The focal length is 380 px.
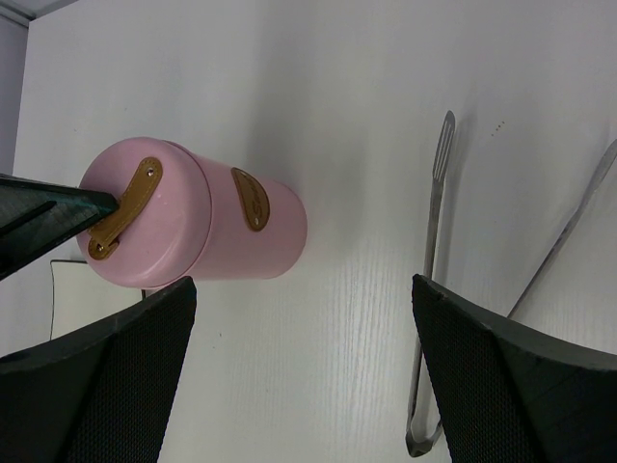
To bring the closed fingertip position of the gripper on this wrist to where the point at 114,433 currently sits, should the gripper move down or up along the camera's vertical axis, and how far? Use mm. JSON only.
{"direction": "down", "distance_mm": 26}

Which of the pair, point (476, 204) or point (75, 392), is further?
point (476, 204)

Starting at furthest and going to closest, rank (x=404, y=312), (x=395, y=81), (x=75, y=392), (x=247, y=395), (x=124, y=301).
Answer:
(x=124, y=301) → (x=247, y=395) → (x=395, y=81) → (x=404, y=312) → (x=75, y=392)

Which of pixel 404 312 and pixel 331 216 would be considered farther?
pixel 331 216

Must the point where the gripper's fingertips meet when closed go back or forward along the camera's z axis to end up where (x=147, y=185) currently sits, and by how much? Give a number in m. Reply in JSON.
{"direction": "forward", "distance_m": 0.099}

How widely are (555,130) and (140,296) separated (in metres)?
0.474

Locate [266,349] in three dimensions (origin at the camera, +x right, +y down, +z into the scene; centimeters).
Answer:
(-4.2, 12.2, 39.2)

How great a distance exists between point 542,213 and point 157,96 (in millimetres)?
476

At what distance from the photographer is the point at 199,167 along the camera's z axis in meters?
0.259

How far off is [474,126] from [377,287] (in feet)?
0.523

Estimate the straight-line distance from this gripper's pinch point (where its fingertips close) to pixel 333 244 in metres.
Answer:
0.218

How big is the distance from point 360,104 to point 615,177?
21.1 cm

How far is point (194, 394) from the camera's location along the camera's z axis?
43.7cm

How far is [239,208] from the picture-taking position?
28.6 centimetres

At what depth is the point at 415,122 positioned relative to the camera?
335 mm

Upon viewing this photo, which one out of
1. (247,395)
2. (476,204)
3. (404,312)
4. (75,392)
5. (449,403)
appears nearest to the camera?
(75,392)

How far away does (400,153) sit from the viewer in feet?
1.114

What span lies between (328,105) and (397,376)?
265 millimetres

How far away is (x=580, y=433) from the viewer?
60 mm

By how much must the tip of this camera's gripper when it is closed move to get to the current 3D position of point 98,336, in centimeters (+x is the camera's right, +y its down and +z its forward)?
(-4.7, 0.4, -6.1)

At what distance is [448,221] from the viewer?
12.37 inches

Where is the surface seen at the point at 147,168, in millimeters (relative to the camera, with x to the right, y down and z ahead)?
(-106, -43, 249)

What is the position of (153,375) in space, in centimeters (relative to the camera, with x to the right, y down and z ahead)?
(-4.4, 4.1, 10.8)

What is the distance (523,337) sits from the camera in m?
0.086

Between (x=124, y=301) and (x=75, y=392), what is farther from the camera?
(x=124, y=301)

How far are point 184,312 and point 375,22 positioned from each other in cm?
34.2

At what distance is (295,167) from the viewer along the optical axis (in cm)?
39.3
